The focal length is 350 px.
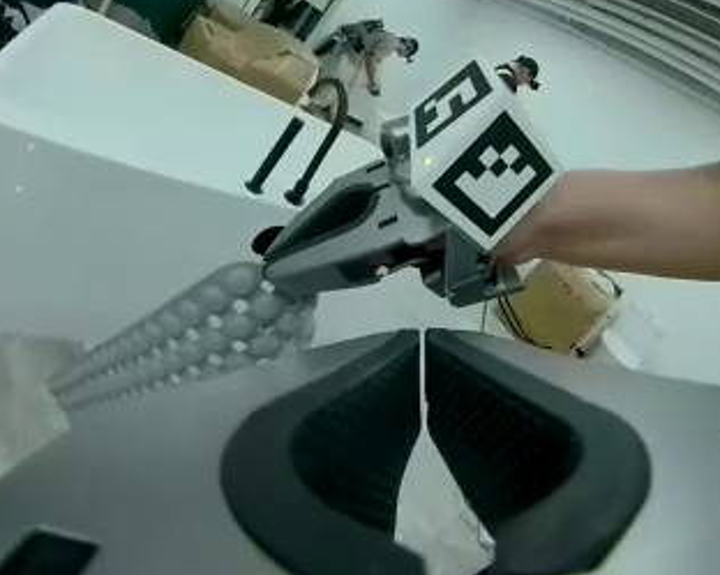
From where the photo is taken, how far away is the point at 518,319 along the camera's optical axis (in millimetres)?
2417

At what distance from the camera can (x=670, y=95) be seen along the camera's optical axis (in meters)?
1.98

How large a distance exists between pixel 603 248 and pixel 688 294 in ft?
9.93

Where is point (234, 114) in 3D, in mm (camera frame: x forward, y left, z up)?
(932, 390, 484)

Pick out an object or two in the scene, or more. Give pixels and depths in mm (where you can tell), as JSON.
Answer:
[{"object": "mat", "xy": [181, 326], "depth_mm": 256}, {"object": "tub", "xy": [79, 160]}]

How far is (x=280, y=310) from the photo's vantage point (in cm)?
25.6

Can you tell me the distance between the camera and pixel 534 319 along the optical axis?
2337 mm

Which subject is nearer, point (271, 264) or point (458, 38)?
point (271, 264)

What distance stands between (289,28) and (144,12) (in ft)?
5.25

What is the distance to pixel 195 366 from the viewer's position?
0.26 m

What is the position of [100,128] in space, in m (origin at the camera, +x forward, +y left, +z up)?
(0.542, 0.495, 0.252)

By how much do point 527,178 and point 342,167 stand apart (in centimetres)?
115.7

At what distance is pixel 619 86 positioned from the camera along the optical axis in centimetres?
227.7

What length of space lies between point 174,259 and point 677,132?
3498 millimetres

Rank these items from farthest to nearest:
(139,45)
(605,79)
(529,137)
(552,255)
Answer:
(605,79) > (139,45) > (552,255) > (529,137)

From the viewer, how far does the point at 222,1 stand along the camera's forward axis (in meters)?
2.12

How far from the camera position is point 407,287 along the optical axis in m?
1.40

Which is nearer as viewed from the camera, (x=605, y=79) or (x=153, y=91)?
(x=153, y=91)
